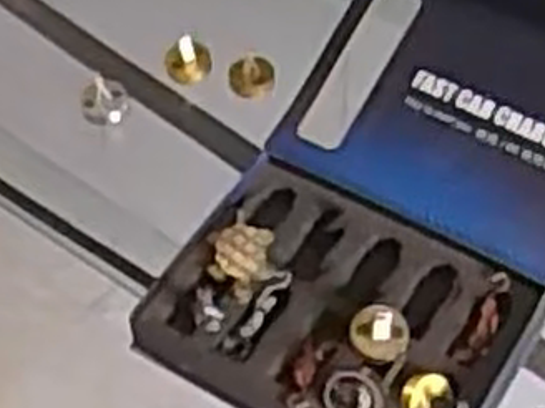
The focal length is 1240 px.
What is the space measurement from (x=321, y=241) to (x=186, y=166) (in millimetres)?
913

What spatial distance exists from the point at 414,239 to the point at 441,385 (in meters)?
0.121

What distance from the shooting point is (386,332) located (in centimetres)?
84.0

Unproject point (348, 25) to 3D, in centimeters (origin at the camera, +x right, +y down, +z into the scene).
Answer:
(6.1, -14.4, 99.2)

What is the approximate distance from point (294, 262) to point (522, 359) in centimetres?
17.8

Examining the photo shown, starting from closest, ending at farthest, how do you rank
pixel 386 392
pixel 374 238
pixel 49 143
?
pixel 386 392
pixel 374 238
pixel 49 143

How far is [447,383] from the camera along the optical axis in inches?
32.77

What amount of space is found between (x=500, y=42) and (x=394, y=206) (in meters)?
0.150

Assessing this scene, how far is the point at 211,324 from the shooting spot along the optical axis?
34.34 inches

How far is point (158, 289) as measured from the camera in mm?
900

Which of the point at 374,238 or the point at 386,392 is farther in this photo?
the point at 374,238

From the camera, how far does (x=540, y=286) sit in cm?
86.6

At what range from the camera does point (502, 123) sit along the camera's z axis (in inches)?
35.97

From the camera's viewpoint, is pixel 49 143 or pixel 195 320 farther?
pixel 49 143

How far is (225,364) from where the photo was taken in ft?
2.827

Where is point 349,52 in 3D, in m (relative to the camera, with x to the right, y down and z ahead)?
(0.061, -0.120, 0.970)

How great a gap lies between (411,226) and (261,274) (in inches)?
4.57

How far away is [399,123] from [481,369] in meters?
0.201

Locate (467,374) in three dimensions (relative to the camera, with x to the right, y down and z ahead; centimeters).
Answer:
(13.4, 11.7, 84.8)

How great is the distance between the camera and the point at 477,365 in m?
0.851

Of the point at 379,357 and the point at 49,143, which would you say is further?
the point at 49,143

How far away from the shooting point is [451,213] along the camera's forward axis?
35.64 inches

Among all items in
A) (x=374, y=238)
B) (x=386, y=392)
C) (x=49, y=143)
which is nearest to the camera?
(x=386, y=392)
